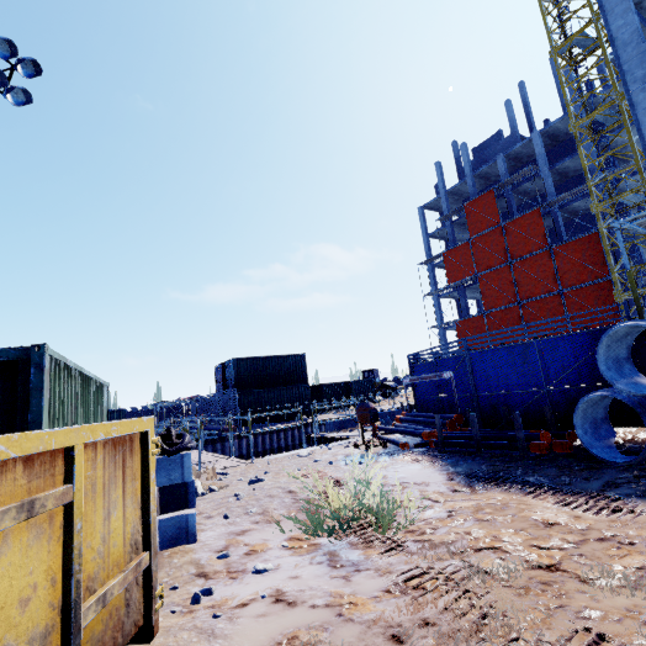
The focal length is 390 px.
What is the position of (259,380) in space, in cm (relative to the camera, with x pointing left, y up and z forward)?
(482, -437, 3109)

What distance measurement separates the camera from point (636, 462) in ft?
20.1

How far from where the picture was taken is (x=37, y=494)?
212 centimetres

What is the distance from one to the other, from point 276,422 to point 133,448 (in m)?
27.2

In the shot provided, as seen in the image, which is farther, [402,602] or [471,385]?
[471,385]

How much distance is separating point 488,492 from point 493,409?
13.7ft

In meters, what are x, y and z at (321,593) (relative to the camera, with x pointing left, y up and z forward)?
(0.00, -2.50, 3.75)

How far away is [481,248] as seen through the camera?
39553 mm

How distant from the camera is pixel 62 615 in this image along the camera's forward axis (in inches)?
87.9

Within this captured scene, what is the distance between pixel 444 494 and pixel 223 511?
3.61 meters

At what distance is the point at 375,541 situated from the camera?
16.0ft

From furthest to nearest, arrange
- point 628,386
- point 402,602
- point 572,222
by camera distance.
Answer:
1. point 572,222
2. point 628,386
3. point 402,602

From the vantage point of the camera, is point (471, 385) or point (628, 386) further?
point (471, 385)

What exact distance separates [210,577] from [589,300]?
35.1 metres

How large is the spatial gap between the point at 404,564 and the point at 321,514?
2.45 m

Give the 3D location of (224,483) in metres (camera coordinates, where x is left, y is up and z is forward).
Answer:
(2.13, -3.52, 8.94)

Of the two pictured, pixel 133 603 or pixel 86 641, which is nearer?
pixel 86 641

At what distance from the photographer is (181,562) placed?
4.89m

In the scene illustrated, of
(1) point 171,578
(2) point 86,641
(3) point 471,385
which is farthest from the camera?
(3) point 471,385

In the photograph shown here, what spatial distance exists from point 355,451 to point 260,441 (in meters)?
15.1

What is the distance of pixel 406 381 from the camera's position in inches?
556

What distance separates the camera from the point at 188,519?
538 centimetres

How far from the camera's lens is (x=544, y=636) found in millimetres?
2678
